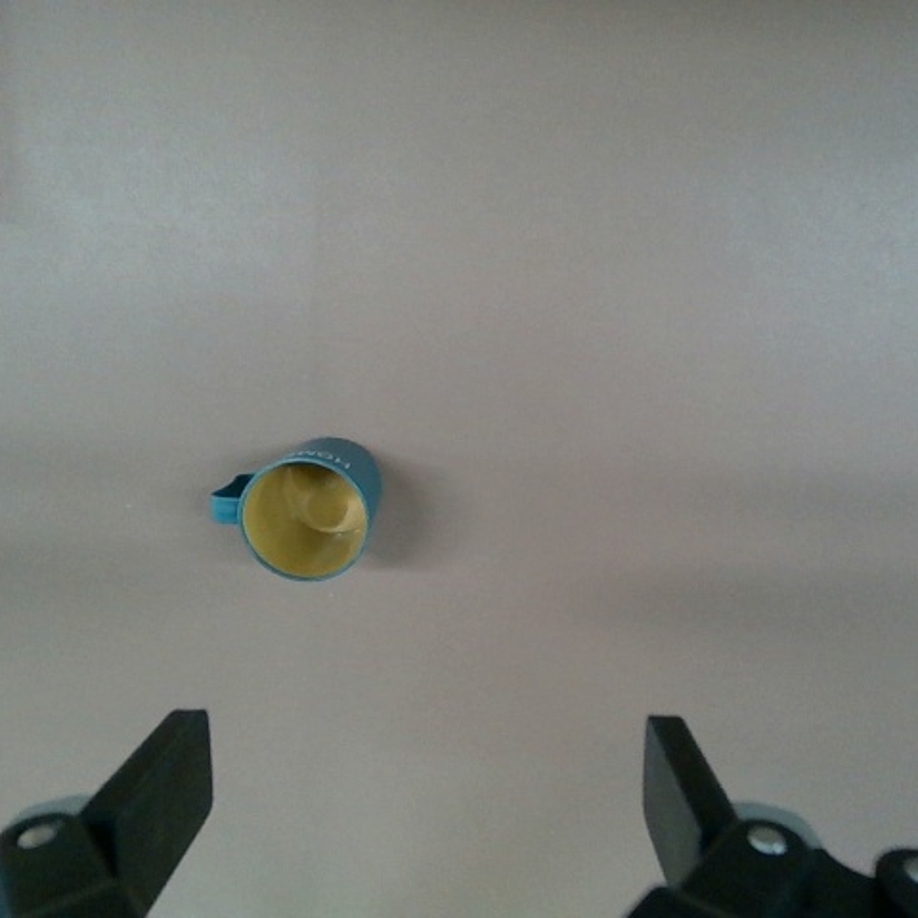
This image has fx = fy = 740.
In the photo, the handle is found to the left of the gripper.
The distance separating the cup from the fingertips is 42.0 centimetres.
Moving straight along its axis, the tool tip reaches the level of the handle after 31.9 centimetres.
